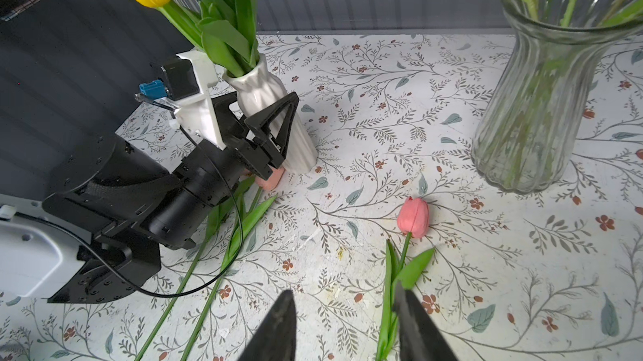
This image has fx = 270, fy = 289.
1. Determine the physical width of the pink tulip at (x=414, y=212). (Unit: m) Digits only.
0.034
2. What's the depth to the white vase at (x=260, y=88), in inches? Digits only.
12.7
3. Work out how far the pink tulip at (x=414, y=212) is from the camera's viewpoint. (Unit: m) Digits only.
0.318
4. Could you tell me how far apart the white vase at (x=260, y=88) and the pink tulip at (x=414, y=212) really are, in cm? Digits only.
22.7
